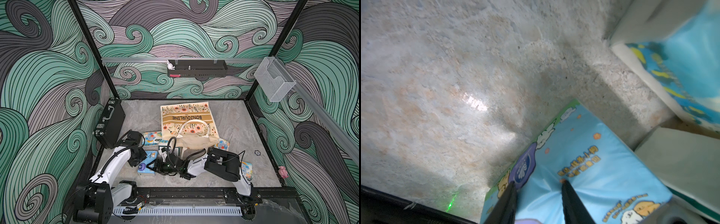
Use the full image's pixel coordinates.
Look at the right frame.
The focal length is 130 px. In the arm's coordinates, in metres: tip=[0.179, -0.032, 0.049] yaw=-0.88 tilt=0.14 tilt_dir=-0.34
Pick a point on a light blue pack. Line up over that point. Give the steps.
Light blue pack: pixel (594, 164)
Where the gripper would land: (538, 185)
Error right in the picture ≈ 0.036 m
Error up in the picture ≈ 0.022 m
Picture right, in the arm's axes = (cos(yaw), sin(yaw)) = (cos(-0.88), sin(-0.88)) = (0.637, -0.771)
Picture up, in the arm's axes = (-sin(yaw), cos(yaw)) = (0.771, 0.637)
Move = error right × picture right + error up × picture up = 0.036 × (0.637, -0.771) + 0.022 × (0.771, 0.637) = (0.040, -0.014) m
Target = tip + move = (0.179, -0.032) + (0.040, -0.014) = (0.219, -0.046) m
Length of the move = √(0.040² + (-0.014)²) = 0.042 m
Already lined up (within 0.02 m)? 0.042 ≥ 0.02, so no
